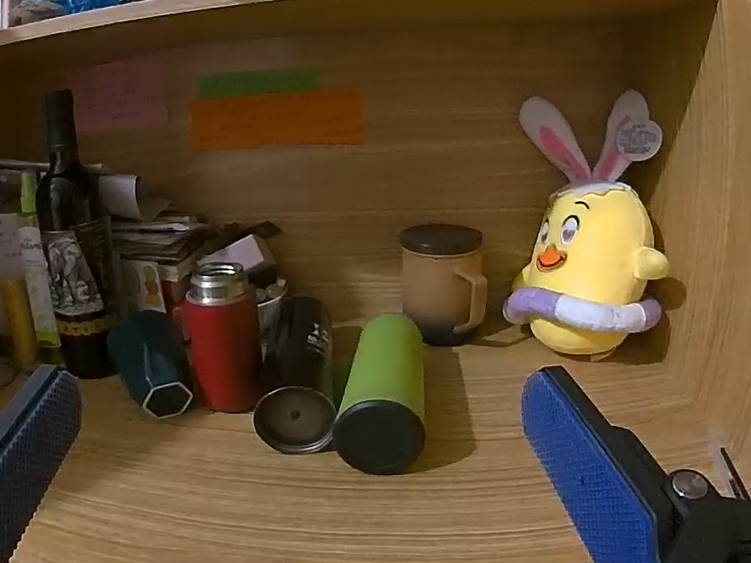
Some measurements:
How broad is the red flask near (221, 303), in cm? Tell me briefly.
Width-wise, the red flask near (221, 303) comes in at 5.8 cm.

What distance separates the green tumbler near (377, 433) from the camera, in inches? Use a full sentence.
Seen from the camera, the green tumbler near (377, 433) lies at a depth of 13.5 in.

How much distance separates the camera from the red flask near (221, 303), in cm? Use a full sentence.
From where the picture was taken, the red flask near (221, 303) is about 42.2 cm away.

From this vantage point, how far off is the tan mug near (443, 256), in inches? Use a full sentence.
The camera is separated from the tan mug near (443, 256) by 20.4 in.

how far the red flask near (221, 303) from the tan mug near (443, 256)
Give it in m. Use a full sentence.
A straight line from the red flask near (221, 303) to the tan mug near (443, 256) would be 0.233 m long.

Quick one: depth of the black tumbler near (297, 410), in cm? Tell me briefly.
The black tumbler near (297, 410) sits 38.2 cm from the camera.

